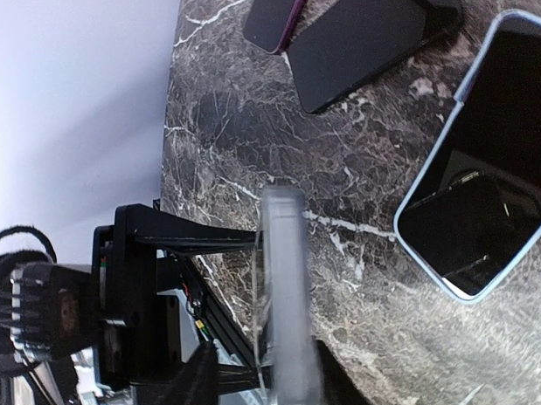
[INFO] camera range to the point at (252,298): 13.6 inches
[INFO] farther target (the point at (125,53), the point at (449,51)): The point at (125,53)
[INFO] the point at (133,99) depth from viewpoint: 21.4 inches
